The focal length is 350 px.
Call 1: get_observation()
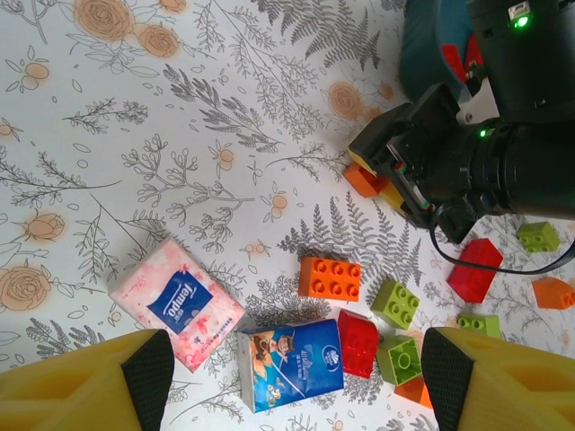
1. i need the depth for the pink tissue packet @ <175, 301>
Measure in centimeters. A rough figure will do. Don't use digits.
Twenty-two centimetres.
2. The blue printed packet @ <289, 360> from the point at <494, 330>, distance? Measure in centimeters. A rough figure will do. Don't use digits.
Twenty-two centimetres.
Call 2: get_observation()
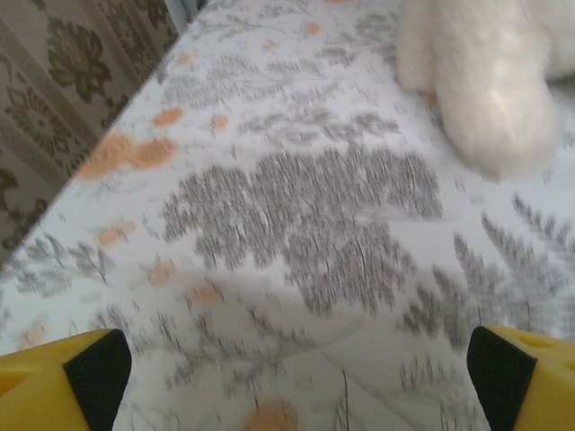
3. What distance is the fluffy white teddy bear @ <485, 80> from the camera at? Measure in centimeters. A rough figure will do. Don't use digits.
Sixteen centimetres.
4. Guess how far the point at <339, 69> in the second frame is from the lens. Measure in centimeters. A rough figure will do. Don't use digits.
Twenty-six centimetres.
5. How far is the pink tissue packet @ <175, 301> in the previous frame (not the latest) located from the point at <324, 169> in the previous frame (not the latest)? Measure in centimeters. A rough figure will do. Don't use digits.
Seventeen centimetres.
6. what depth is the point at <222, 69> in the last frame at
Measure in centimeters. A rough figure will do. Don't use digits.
Twenty-nine centimetres.
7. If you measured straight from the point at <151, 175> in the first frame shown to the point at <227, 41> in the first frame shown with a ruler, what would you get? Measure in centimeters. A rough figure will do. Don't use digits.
Fourteen centimetres.
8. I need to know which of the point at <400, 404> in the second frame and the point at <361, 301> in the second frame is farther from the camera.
The point at <361, 301> in the second frame.
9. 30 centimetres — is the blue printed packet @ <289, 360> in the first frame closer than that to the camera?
Yes.
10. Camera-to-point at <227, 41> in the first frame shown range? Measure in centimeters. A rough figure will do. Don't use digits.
Thirty centimetres.
